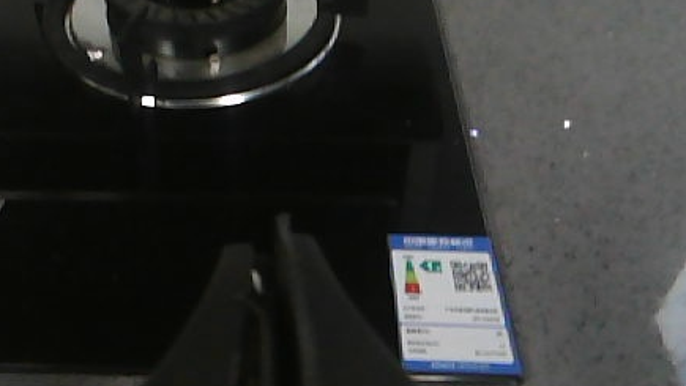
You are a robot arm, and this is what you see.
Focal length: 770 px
Identify whether the blue label at (451, 304) is left or right of the gripper in the image.
right
Along the tool's pointing axis, how far past the tip is the blue label at (451, 304) in inches? Leave out the unit.
7.0
